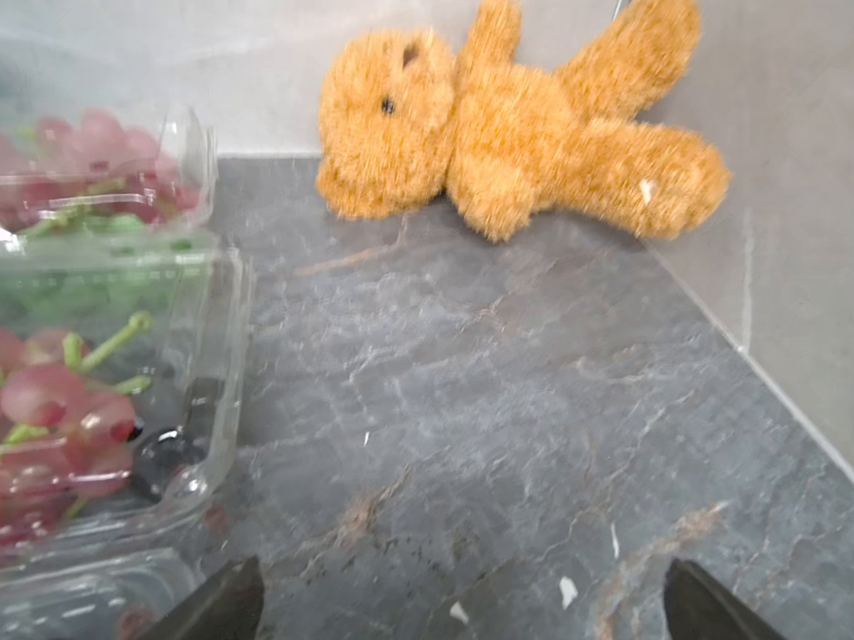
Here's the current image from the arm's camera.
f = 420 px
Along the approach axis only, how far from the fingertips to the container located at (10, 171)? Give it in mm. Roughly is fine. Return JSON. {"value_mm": 147}
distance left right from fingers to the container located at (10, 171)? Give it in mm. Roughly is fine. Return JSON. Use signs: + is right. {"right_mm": -221}
